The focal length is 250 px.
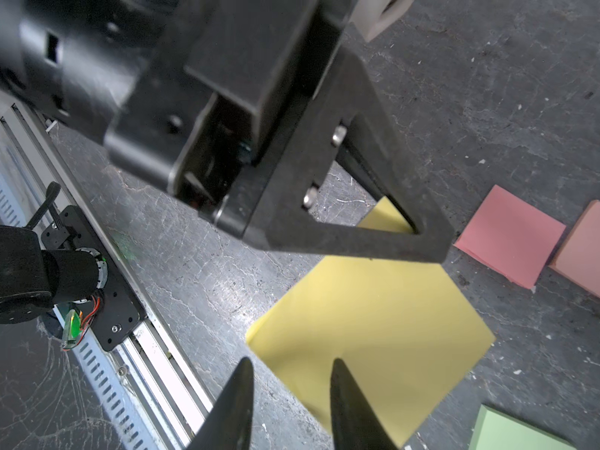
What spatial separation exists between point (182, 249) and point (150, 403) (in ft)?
0.61

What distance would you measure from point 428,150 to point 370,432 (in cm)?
30.0

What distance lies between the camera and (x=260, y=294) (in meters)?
0.31

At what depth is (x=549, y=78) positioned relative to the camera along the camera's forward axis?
28.6cm

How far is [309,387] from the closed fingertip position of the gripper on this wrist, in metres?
0.009

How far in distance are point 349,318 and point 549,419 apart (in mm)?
310

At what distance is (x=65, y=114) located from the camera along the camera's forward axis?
74 mm

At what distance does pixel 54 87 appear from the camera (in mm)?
70

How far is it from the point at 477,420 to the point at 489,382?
38 millimetres

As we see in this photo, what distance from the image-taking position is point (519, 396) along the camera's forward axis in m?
0.26

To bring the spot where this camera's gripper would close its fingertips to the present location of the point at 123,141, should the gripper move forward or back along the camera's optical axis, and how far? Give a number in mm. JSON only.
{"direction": "back", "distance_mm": 49}

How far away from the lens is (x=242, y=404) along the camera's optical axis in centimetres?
7.4

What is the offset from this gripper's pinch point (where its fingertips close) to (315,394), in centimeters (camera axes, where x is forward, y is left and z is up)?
(0.2, -0.8, -1.0)

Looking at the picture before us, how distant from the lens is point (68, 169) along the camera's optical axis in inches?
14.95

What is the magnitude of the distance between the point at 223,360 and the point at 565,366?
1.198 ft

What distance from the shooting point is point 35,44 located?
0.214 ft

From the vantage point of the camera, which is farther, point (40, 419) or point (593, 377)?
point (40, 419)

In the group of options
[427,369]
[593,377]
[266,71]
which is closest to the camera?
[266,71]

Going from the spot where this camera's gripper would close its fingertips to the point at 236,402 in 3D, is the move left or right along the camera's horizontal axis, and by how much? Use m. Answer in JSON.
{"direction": "left", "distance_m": 0.017}

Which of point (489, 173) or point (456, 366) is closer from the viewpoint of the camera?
point (456, 366)

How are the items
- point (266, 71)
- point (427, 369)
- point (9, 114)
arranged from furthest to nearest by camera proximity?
point (9, 114) → point (427, 369) → point (266, 71)

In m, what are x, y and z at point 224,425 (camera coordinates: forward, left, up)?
(0.063, 0.019, -0.047)

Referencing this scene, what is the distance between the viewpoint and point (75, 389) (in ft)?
1.10

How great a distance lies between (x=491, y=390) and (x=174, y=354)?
0.36m

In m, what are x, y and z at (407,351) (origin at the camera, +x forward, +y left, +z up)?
(0.105, -0.044, -0.049)

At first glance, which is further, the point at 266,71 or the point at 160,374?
the point at 160,374

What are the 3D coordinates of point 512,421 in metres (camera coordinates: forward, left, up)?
(0.253, -0.209, -0.180)
